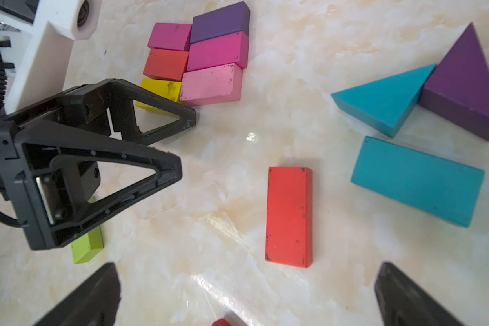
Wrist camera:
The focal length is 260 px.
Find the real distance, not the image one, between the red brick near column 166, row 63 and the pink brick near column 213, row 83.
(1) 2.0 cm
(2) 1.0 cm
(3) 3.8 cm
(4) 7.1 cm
4
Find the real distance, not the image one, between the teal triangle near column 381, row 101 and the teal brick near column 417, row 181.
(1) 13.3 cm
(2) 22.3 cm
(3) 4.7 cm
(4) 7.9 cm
3
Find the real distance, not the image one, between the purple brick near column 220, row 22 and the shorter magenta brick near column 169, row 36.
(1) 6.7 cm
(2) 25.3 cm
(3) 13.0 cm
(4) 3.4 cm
1
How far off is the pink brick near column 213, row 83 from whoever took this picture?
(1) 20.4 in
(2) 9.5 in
2
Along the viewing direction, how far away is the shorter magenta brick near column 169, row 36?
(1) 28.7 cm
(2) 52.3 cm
1
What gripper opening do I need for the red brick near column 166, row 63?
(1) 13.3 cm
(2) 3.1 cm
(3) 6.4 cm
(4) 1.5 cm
2
